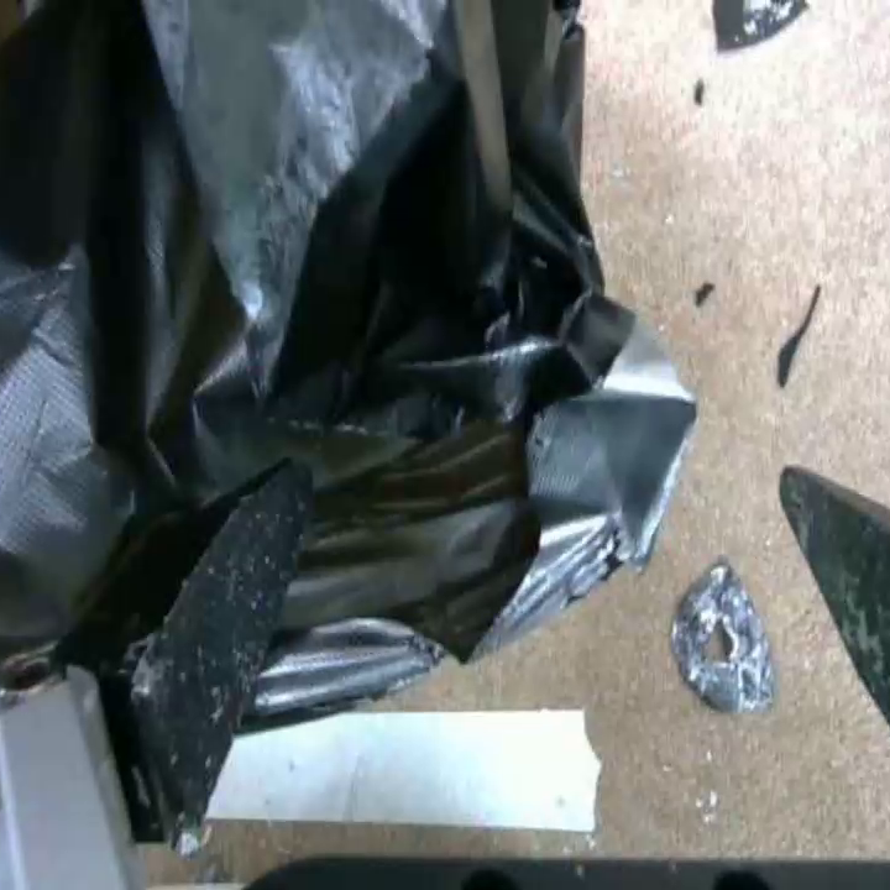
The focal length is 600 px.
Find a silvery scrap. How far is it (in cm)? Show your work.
Position in the image: (723, 640)
Opposite edges: (676, 662), (761, 626)
Apparent span = √((761 − 676)² + (662 − 626)²) = 92 px
Actual span ≈ 5.5 cm
Distance = focal length × actual span ÷ apparent span = 600 × 5.5 ÷ 92 = 35.9 cm
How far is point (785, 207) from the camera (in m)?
0.408
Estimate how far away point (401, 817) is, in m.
0.399
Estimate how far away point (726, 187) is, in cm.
42.2
